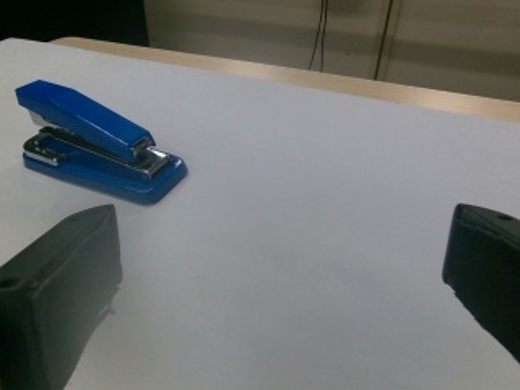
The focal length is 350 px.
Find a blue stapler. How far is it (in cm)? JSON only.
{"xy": [91, 148], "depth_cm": 25.7}
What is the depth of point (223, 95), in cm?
37.5
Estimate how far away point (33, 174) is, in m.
0.274
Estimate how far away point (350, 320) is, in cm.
17.3
